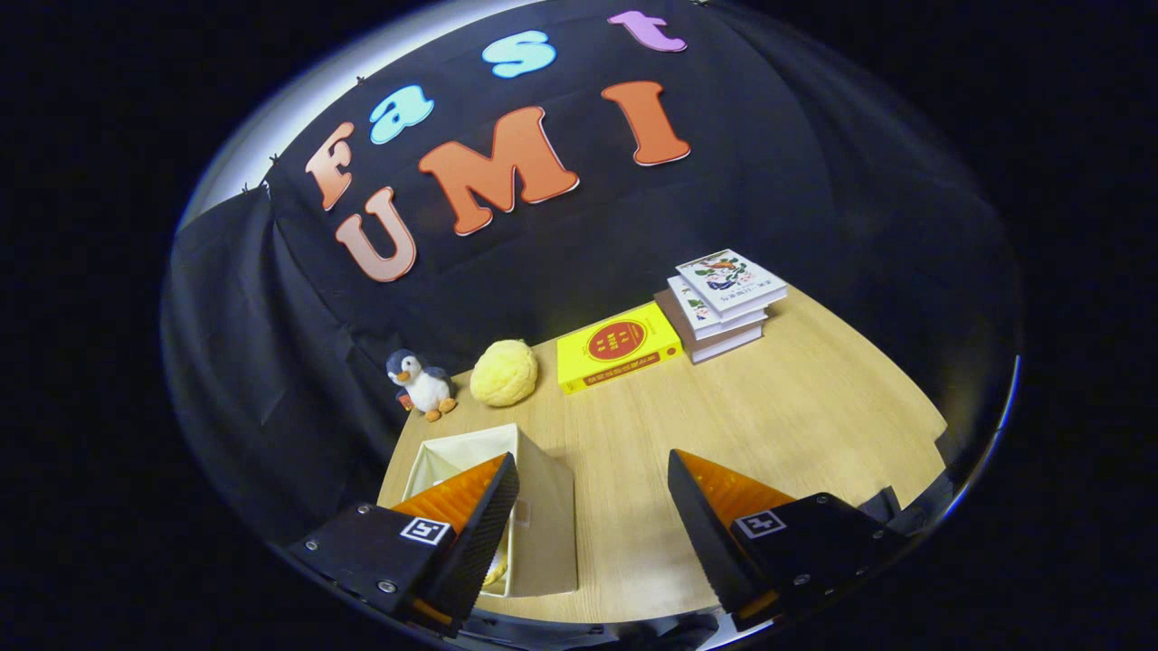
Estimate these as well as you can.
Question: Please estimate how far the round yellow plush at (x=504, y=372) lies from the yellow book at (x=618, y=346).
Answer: Best guess: 240 mm.

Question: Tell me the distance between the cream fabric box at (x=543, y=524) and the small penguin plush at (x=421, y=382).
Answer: I'd say 555 mm.

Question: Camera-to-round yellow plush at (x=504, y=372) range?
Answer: 586 mm.

